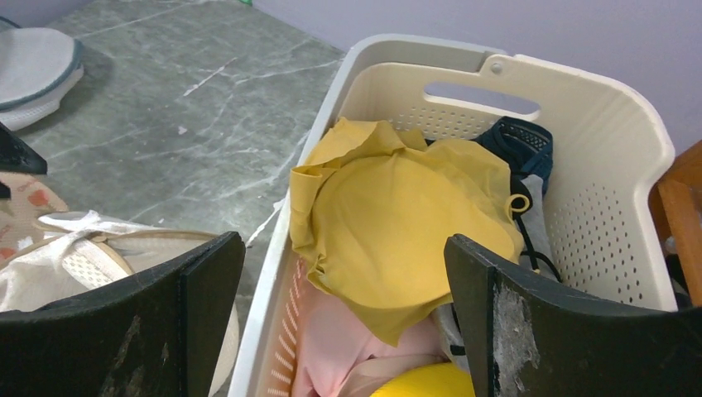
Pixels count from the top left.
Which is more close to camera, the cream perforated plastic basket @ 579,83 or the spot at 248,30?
The cream perforated plastic basket @ 579,83
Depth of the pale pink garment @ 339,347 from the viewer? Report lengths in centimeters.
24.4 centimeters
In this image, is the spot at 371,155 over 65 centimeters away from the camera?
No
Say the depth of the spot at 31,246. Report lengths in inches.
9.8 inches
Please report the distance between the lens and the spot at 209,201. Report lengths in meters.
0.434 meters
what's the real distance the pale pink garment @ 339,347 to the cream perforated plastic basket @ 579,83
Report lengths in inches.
11.7 inches
